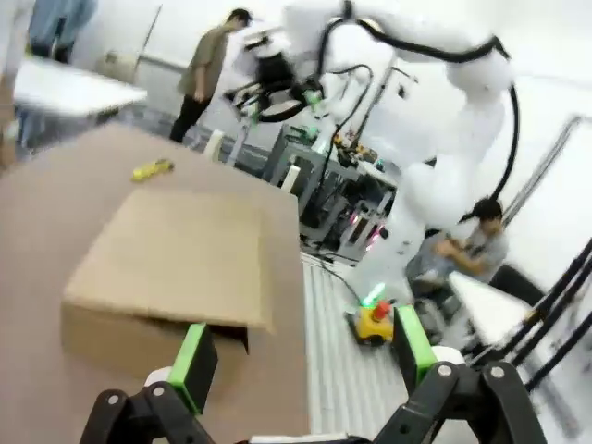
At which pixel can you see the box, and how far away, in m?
(166, 269), 0.315 m

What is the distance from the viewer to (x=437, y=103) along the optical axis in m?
3.344

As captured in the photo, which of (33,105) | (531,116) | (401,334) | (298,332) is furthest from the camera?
(531,116)

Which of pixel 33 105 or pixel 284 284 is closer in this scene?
pixel 284 284

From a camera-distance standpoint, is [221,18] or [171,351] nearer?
[171,351]

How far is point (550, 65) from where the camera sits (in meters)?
2.392

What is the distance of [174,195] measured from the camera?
466 mm

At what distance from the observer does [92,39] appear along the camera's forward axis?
3.117 metres

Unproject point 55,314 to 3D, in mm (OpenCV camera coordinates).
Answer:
(-269, 97, 294)

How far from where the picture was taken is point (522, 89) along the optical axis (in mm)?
2751

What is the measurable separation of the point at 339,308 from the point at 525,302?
1265 mm

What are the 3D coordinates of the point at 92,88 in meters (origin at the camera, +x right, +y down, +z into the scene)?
(-0.775, -0.524, 1.022)

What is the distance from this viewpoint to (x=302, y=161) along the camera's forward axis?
2551 millimetres

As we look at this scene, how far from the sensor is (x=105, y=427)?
7.7cm

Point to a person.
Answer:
[208,69]

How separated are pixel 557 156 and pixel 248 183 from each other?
2717 mm

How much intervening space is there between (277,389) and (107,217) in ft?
1.220

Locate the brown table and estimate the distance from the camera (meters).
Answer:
(55,204), 0.436 meters

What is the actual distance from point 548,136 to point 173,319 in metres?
3.254

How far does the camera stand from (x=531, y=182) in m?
2.393

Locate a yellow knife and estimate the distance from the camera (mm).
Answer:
[153,170], 682 mm
